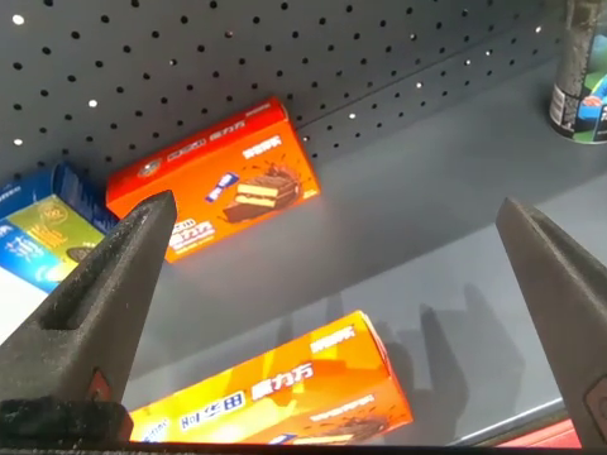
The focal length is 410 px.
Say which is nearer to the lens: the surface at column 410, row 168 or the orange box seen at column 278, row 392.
The orange box seen at column 278, row 392
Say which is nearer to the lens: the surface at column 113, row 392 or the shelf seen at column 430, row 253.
The surface at column 113, row 392
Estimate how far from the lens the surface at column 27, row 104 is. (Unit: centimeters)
About 33.4cm
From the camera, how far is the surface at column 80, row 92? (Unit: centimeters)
About 33.9cm
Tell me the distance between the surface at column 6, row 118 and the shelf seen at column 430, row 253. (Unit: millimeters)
About 364mm
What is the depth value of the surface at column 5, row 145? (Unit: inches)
About 13.9in
